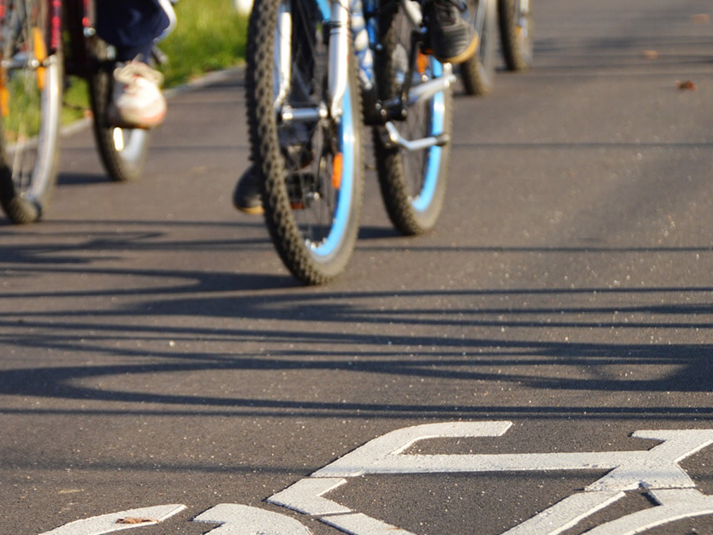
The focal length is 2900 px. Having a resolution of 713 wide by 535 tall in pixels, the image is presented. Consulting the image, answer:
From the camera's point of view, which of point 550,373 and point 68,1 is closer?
point 550,373

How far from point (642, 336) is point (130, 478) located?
2.13 metres

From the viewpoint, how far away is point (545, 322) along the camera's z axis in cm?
872

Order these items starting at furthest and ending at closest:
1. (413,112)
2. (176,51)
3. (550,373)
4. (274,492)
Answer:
(176,51) > (413,112) > (550,373) > (274,492)

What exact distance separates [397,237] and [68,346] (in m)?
2.48

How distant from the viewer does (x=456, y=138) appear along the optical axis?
14801 mm

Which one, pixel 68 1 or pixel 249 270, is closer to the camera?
pixel 249 270

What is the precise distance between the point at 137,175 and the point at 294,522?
759cm

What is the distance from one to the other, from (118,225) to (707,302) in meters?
3.57

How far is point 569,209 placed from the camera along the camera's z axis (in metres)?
11.6

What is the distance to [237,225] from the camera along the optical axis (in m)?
11.7

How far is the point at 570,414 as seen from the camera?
719 cm

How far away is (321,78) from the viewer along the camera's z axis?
31.7 feet

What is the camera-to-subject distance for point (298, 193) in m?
9.49

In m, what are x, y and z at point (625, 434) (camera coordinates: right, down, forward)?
(0.64, 0.40, 6.90)

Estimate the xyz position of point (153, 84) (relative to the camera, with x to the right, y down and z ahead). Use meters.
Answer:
(-0.82, -0.74, 11.67)

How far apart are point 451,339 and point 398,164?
2003 millimetres

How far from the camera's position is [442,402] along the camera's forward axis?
7.49m

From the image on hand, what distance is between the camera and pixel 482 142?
14.5 m

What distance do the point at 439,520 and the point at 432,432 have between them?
0.97 m

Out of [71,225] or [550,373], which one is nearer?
[550,373]

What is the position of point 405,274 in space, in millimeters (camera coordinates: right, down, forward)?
(169, 23, 9974)

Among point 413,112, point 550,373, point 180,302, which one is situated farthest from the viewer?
point 413,112
